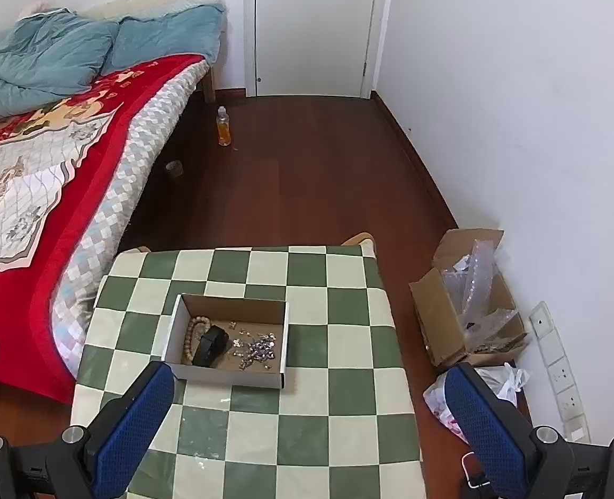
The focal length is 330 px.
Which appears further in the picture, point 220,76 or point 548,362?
point 220,76

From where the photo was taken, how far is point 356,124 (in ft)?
6.350

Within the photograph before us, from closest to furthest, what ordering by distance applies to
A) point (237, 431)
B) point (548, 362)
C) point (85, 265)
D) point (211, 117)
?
1. point (237, 431)
2. point (85, 265)
3. point (548, 362)
4. point (211, 117)

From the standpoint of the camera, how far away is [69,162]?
2.299ft

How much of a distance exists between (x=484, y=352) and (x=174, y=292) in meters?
0.781

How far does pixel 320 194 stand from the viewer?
4.736 ft

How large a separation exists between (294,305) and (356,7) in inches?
81.45

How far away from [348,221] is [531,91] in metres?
0.871

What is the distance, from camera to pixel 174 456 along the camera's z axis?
0.371m

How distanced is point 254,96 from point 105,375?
7.133 feet

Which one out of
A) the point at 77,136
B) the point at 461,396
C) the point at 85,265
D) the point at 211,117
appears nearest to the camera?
the point at 461,396

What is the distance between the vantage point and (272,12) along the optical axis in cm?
169.5

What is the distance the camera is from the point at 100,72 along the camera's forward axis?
4.676 feet

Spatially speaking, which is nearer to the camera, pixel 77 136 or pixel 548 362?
pixel 548 362

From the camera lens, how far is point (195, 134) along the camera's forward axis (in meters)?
1.780

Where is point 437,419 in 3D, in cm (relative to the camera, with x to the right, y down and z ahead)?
(37.9, 48.6, 79.9)

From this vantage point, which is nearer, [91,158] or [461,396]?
[461,396]

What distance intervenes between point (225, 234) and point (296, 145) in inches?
28.81

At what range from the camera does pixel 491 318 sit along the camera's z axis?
0.854 metres

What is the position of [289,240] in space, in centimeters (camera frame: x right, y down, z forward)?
(-6.6, -3.5, 124.4)

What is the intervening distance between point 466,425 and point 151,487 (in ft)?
1.514

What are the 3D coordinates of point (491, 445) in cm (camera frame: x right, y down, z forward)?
(5.2, 5.4, 6.9)

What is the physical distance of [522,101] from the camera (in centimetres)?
77.4
